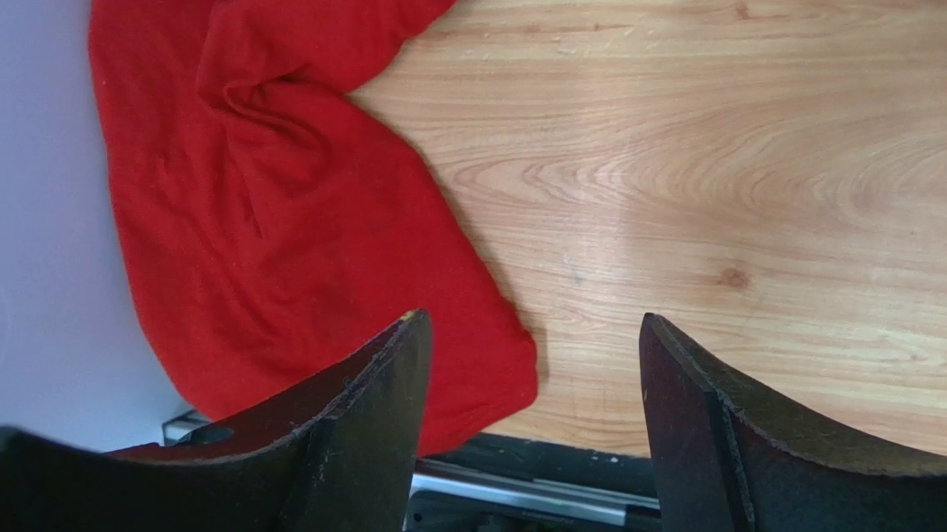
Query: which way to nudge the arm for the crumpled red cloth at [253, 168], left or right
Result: left
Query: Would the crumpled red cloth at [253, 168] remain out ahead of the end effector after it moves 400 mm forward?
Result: no
